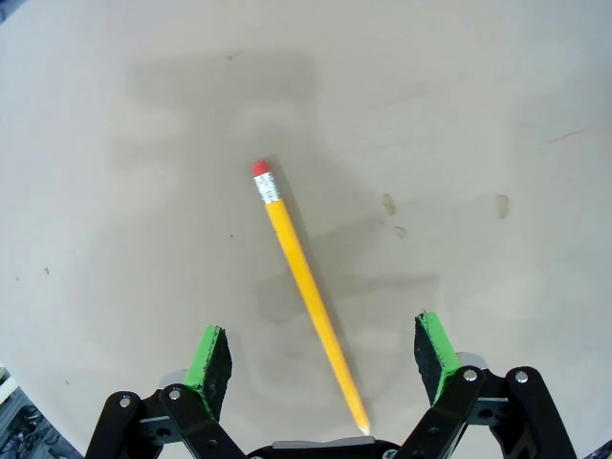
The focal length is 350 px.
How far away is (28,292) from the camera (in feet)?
0.545

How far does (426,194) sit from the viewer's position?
14.8cm

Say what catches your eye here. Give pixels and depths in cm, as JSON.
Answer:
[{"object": "yellow pencil", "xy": [301, 288], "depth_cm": 15.7}]

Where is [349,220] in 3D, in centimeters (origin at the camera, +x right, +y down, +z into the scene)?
(1.9, -0.6, 15.2)

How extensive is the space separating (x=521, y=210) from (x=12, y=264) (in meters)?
0.292

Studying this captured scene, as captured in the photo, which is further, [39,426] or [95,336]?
[39,426]

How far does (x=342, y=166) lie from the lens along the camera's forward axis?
0.144 meters

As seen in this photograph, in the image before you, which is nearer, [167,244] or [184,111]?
[184,111]

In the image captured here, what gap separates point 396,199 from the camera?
0.149 metres

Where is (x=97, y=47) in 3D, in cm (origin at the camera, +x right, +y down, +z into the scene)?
(-9.6, -8.6, 12.3)

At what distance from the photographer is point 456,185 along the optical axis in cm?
14.6

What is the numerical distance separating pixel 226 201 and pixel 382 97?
80 millimetres

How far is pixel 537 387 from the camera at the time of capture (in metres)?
0.079

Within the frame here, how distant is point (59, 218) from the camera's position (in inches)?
5.92

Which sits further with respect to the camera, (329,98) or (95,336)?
(95,336)

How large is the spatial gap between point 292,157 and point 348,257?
0.052m

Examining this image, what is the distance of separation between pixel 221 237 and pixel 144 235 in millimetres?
39

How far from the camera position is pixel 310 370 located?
0.592 ft
